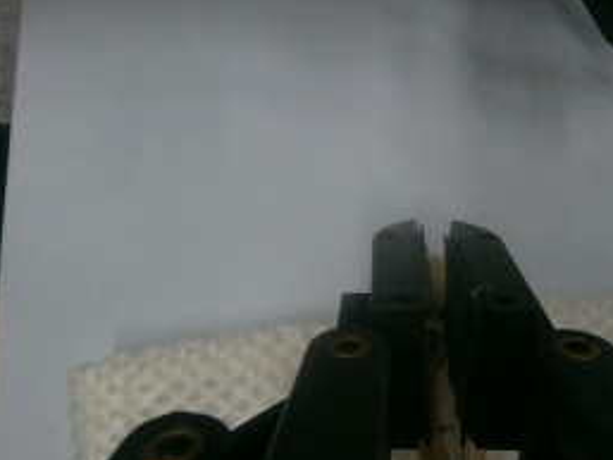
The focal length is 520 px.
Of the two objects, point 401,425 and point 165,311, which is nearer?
point 401,425

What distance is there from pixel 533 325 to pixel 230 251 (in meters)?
0.083

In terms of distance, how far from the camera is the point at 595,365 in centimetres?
6.3

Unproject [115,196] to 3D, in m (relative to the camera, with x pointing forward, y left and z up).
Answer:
(0.142, 0.048, 0.008)

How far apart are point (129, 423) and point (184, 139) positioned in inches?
2.81

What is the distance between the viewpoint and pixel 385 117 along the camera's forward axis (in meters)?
0.138

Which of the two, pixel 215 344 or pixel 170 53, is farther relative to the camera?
pixel 170 53

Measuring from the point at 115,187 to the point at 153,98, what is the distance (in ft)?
0.085

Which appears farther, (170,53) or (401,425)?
(170,53)

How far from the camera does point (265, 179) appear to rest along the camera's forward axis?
0.453ft

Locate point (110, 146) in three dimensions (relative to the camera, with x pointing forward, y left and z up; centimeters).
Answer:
(14.5, 5.0, 2.2)

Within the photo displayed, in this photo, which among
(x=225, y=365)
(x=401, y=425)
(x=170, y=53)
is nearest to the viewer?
(x=401, y=425)

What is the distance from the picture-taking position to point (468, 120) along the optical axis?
13.5cm

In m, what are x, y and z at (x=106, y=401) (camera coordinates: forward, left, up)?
(0.127, 0.046, -0.040)

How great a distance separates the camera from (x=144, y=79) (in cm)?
14.8

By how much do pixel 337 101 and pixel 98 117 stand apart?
0.208ft

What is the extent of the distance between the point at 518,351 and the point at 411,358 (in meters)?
0.016

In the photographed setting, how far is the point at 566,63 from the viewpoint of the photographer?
0.135 m

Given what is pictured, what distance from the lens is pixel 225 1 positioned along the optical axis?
0.150 metres

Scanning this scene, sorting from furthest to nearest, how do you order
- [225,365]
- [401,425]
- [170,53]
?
[170,53]
[225,365]
[401,425]

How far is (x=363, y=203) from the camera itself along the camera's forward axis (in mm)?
134

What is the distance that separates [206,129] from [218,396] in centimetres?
6.8

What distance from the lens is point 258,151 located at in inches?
5.51
